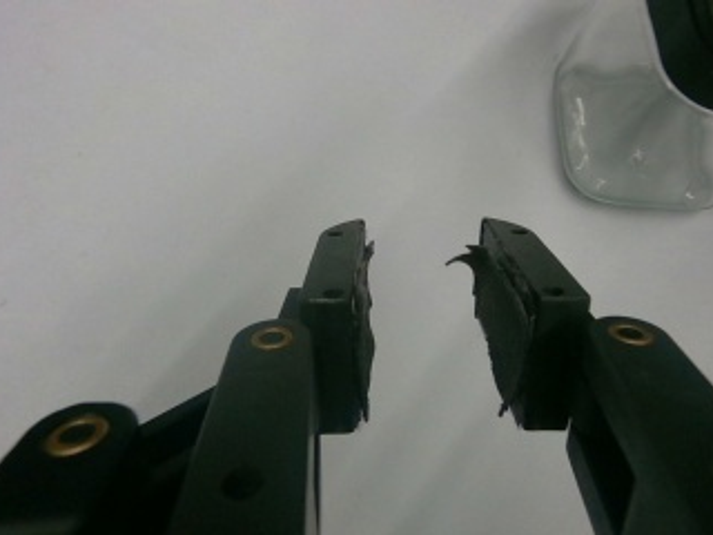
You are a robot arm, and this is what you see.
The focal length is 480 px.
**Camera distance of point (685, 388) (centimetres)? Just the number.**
6

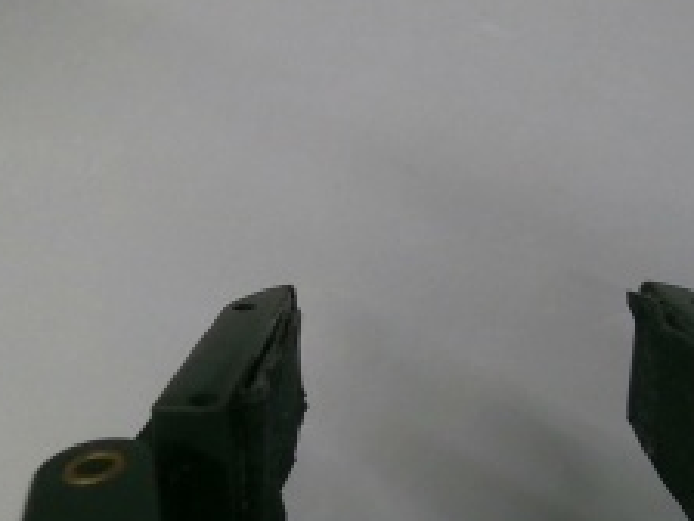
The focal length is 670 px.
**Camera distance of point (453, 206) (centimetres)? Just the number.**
14

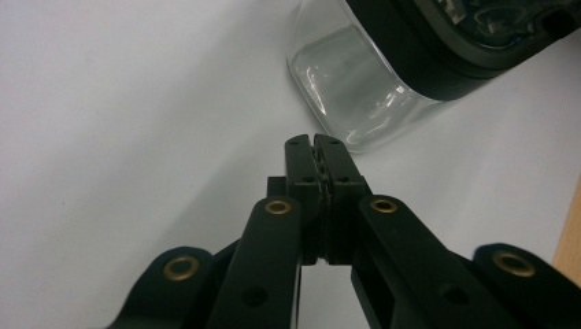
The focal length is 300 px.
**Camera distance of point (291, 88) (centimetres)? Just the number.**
16

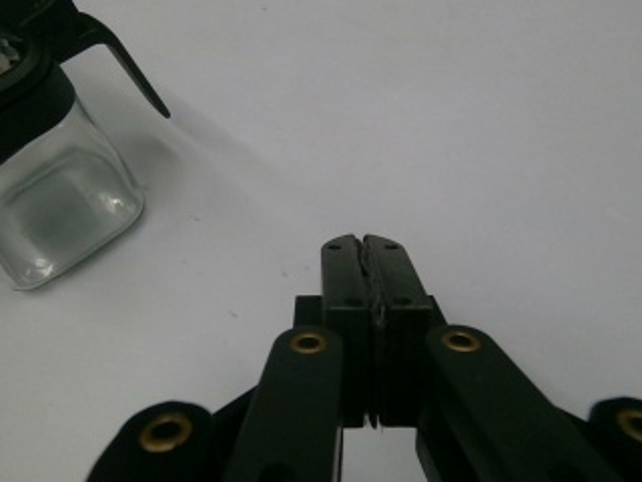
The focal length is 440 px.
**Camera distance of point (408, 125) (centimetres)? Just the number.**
23

